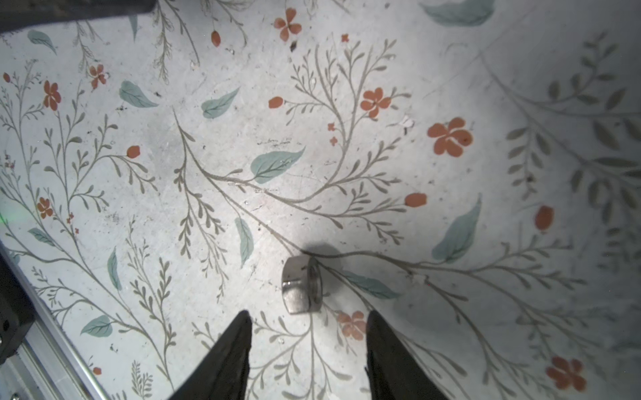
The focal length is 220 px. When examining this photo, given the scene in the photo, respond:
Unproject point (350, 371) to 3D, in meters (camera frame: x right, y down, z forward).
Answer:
(0.022, 0.087, 0.117)

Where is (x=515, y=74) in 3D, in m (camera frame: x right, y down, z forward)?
(0.084, -0.046, 0.091)

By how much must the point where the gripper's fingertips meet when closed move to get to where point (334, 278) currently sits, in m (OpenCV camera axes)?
(0.014, -0.010, 0.022)

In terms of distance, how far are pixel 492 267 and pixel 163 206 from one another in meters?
0.178

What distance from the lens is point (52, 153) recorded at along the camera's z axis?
0.164 meters

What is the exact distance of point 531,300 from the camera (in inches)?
3.75

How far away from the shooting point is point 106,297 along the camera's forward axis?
159 millimetres

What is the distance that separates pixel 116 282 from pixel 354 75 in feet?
0.644

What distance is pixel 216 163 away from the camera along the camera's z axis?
0.425ft

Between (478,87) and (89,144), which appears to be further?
(89,144)

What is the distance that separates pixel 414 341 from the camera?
0.108 metres

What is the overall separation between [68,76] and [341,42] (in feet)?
0.614

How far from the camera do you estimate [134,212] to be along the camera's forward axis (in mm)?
148

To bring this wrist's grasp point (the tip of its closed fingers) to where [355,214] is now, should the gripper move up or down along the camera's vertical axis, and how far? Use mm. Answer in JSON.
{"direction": "up", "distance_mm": 41}

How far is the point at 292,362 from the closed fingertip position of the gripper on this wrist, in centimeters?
4.9

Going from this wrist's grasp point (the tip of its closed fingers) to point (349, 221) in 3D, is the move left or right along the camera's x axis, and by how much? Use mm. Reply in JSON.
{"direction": "right", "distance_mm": 21}

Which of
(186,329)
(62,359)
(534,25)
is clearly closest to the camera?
(534,25)

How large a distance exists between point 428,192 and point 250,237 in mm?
94

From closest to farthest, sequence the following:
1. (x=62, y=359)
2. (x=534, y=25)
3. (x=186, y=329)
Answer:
(x=534, y=25)
(x=186, y=329)
(x=62, y=359)

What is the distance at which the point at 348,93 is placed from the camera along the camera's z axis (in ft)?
0.356

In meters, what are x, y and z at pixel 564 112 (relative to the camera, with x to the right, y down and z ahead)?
(0.101, -0.030, 0.088)

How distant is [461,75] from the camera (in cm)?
9.6

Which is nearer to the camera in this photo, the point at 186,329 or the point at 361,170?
the point at 361,170

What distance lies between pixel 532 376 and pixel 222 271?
15.5 centimetres

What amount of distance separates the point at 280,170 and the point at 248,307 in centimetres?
7.7

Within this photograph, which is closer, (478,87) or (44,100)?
(478,87)

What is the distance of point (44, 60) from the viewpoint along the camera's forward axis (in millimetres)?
159
